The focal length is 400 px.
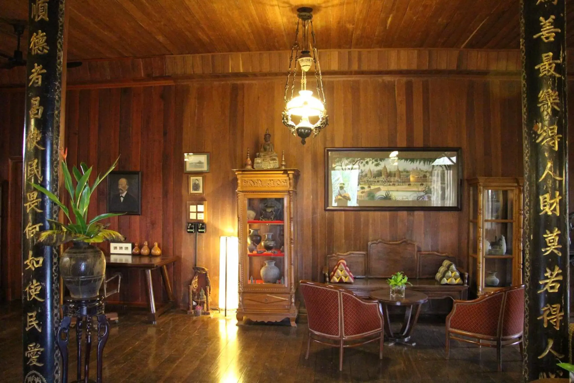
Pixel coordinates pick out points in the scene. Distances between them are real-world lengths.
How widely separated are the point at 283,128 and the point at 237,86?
929mm

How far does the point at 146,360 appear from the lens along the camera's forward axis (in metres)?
4.00

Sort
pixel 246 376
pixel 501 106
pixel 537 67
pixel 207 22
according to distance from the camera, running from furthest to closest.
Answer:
1. pixel 501 106
2. pixel 207 22
3. pixel 246 376
4. pixel 537 67

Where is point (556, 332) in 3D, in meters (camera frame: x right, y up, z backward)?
(1.94, -1.01, -2.86)

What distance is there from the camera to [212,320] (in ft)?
17.4

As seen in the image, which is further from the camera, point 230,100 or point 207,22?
point 230,100

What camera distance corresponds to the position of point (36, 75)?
3158 mm

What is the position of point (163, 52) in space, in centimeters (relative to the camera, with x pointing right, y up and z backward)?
(-172, 194, -555)

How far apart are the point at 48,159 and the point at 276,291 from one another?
10.1 feet

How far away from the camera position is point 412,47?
530cm

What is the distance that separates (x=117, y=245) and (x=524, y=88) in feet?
17.6

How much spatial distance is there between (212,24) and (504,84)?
13.3 feet

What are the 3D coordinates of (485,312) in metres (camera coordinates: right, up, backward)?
(1.92, -1.17, -3.86)

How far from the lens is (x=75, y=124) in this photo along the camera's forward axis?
6113 mm

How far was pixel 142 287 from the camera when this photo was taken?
5859 mm

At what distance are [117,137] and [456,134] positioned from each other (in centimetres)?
496

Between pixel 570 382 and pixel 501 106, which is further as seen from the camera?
pixel 501 106

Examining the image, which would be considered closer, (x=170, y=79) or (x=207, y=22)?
(x=207, y=22)

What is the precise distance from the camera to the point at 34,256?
309cm

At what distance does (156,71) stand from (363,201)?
348 cm

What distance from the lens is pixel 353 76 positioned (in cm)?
561

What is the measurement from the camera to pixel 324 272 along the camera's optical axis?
5320mm

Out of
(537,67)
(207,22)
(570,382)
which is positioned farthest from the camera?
(207,22)
